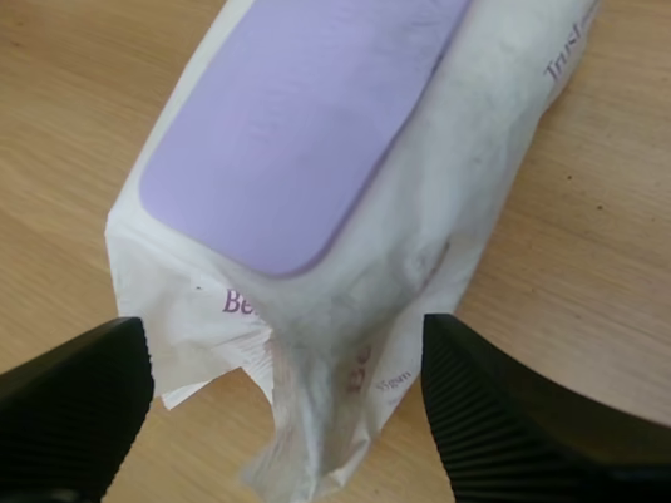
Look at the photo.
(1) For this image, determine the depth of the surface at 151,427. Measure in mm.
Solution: Maybe 206 millimetres.
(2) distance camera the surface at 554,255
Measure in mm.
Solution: Roughly 181 millimetres.
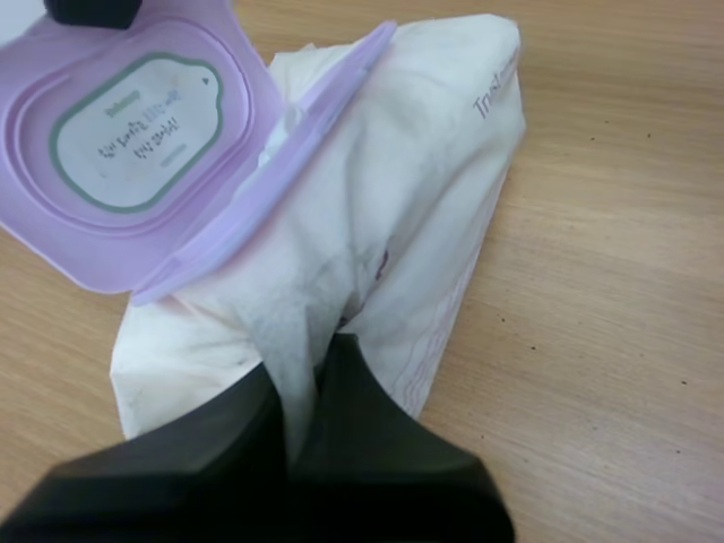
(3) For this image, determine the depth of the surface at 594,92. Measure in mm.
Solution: Maybe 222 millimetres.
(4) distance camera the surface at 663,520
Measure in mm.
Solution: Roughly 143 millimetres.
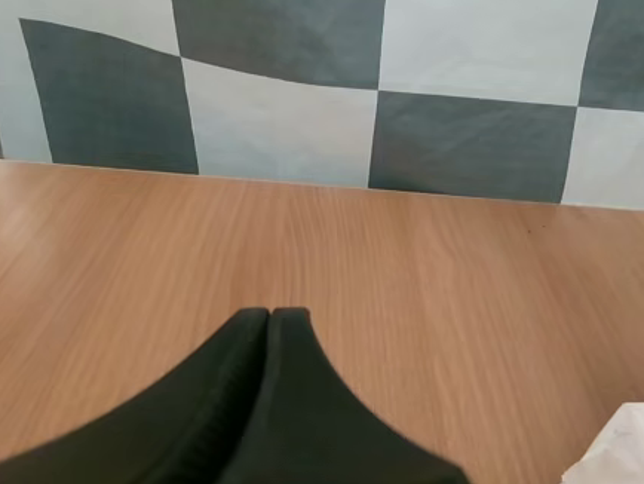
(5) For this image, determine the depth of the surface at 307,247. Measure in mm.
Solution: Maybe 387 millimetres.
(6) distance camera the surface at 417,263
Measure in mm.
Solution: Roughly 378 millimetres.
